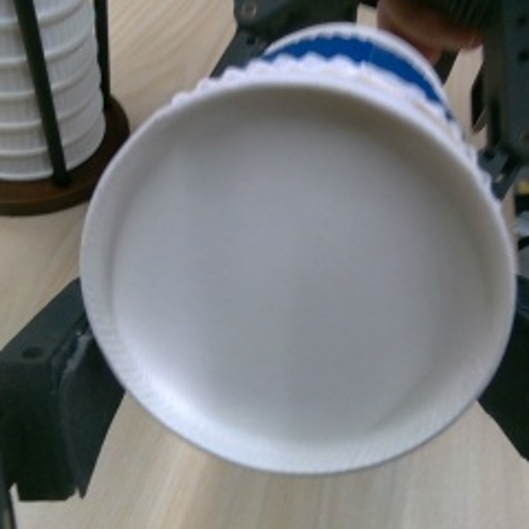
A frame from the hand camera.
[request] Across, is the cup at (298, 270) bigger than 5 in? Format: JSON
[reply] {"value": false}
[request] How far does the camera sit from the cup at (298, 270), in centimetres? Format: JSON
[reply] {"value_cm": 7.1}
